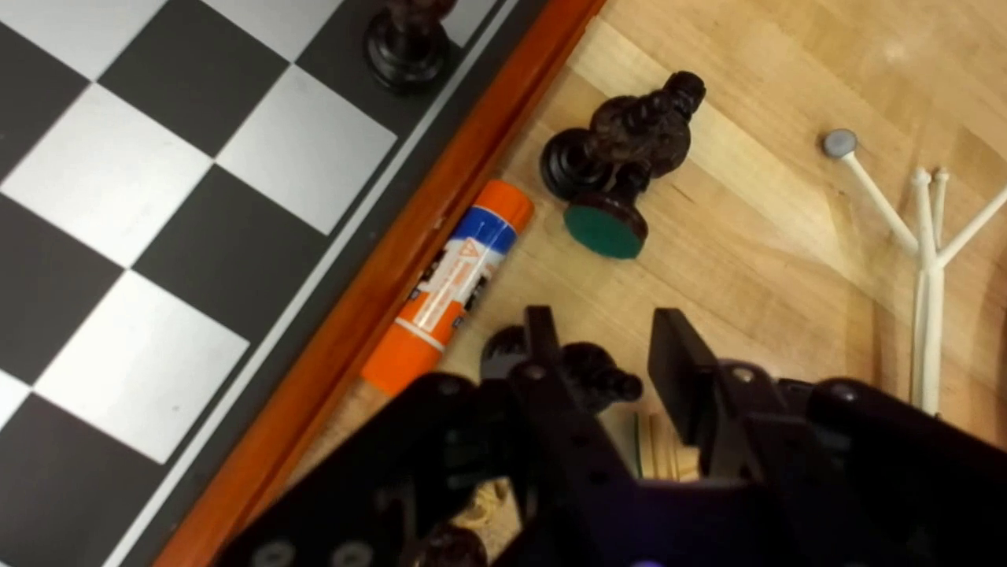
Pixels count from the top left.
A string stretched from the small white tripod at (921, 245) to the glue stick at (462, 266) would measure 19 centimetres.
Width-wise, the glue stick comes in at 2 centimetres.
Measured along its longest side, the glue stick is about 8 centimetres.
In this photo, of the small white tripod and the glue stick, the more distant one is the small white tripod.
